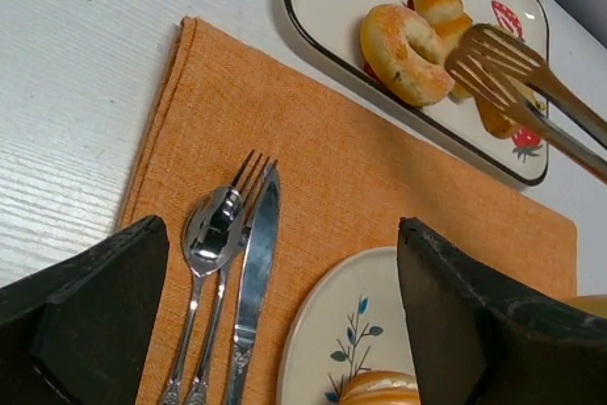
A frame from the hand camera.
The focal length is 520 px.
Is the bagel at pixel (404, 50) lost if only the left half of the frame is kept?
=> yes
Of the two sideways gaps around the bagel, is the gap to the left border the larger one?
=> yes
